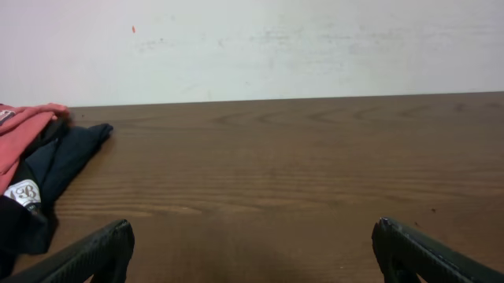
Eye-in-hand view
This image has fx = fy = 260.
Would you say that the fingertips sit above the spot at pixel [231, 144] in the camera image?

No.

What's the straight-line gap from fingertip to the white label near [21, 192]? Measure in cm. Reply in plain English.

The fingertips are 34.3 centimetres from the white label near [21, 192].

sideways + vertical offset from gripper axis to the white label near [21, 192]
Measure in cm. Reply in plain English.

In the end effector's frame, pointing the fingers straight at the white label near [21, 192] calls for a shift of 27.5 centimetres left and 11.4 centimetres down.

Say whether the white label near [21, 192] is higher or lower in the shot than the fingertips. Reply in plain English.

In the shot, the white label near [21, 192] appears higher than the fingertips.

